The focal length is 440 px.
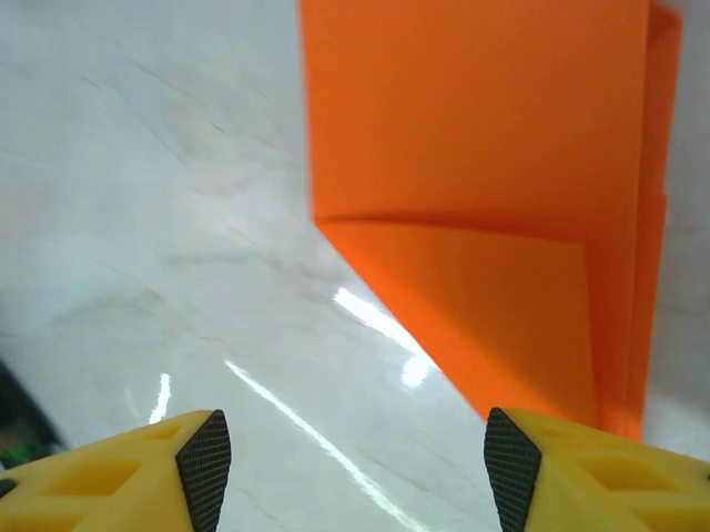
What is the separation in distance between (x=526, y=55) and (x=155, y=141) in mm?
156

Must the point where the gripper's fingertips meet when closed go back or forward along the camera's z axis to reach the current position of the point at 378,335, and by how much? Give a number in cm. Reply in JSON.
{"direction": "forward", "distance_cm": 5.4}

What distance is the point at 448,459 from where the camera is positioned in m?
0.140

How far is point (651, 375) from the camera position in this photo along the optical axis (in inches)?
4.15

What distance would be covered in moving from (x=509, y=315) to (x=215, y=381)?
0.136m

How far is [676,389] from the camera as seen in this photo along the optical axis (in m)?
0.103

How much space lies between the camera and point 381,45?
129 mm

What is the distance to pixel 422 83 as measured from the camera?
12.4 cm

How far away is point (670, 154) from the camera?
0.317 feet

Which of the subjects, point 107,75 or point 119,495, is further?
point 107,75

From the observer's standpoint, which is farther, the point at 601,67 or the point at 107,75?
the point at 107,75

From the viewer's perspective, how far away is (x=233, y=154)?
16.9 centimetres

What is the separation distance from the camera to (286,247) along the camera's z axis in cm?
16.2

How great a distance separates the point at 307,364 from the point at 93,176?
0.156 metres

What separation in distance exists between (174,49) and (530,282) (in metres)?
0.164

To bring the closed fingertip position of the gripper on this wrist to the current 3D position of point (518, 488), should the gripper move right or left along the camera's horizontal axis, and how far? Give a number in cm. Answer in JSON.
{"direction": "right", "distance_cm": 2.8}

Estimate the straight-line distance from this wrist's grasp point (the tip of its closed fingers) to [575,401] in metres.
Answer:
0.062

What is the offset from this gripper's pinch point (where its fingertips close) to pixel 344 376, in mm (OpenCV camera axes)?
(-3, 4, 64)

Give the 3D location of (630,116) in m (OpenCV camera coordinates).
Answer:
(0.065, -0.035, 0.099)

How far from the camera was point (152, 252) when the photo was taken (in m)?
0.207

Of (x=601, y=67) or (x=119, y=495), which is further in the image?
(x=601, y=67)

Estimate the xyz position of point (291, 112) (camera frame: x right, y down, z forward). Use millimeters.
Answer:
(-20, -54, 151)

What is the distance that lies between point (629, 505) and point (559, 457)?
12 mm

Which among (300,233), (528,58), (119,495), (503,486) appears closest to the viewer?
(119,495)

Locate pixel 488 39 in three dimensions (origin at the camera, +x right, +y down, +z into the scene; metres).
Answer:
(0.036, -0.060, 0.113)

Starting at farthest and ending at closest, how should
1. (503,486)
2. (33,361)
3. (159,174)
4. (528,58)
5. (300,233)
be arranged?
(33,361), (159,174), (300,233), (528,58), (503,486)

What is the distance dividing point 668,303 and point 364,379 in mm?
92
